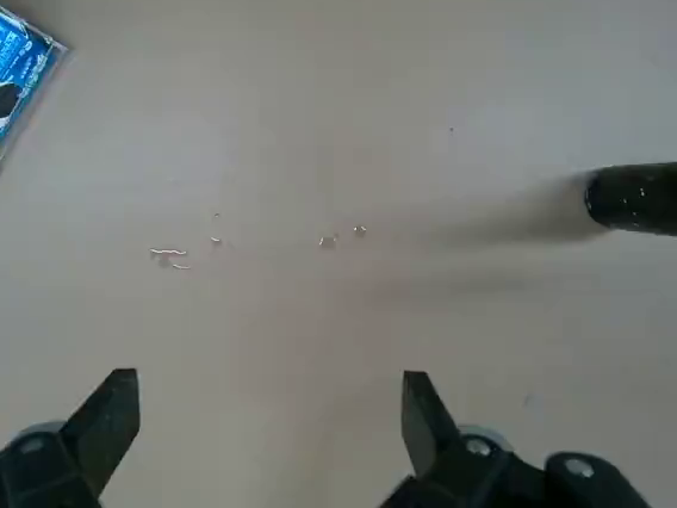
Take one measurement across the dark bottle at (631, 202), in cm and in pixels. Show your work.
Actual span ≈ 8.0 cm
Opposite edges: (631, 166), (631, 230)
Span in the image = 230 − 166 = 64 px
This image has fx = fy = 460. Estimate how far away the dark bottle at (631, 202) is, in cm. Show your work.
Depth = focal length × actual span / span in the image = 460 × 8.0 / 64 = 57.5 cm
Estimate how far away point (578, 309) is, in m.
0.647
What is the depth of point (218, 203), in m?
0.634
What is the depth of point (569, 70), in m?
0.618
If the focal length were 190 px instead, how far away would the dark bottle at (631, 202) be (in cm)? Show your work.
Depth = focal length × actual span / span in the image = 190 × 8.0 / 64 = 23.8 cm
